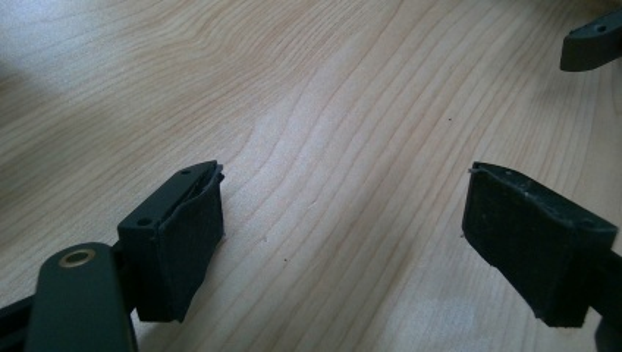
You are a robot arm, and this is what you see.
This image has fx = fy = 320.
(1) Less than 4 centimeters from the camera: is that where point [593, 301] is? Write 1 for yes and 0 for no.
Solution: 0
(2) Tell me the distance between point [593, 301] and point [141, 299].
Solution: roughly 8.9 centimeters
(3) Report the depth value at point [366, 286].
Solution: Point [366, 286] sits about 10.2 centimeters away.
(4) Is point [170, 100] further away from the camera than point [178, 297]? Write 1 for yes and 0 for no.
Solution: 1
(5) how much deeper in the frame is point [593, 79] than point [141, 299]
Solution: 10.9 centimeters more distance.
(6) Could you check if point [310, 96] is closer to the camera than 6 centimeters? Write 1 for yes and 0 for no.
Solution: 0
